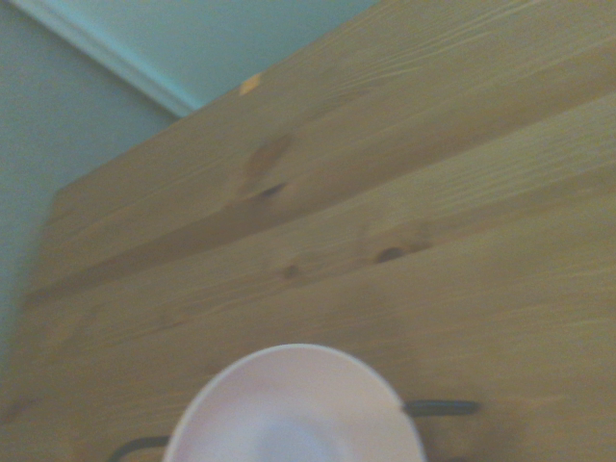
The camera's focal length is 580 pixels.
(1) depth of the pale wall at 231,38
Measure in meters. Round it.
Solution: Approximately 0.89 meters.
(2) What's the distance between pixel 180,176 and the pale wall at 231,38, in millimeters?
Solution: I get 370 millimeters.
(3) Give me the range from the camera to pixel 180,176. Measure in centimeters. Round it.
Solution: The camera is 60 centimeters from pixel 180,176.
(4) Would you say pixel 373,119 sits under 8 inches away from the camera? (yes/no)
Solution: no
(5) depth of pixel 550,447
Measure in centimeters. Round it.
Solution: Its depth is about 31 centimeters.
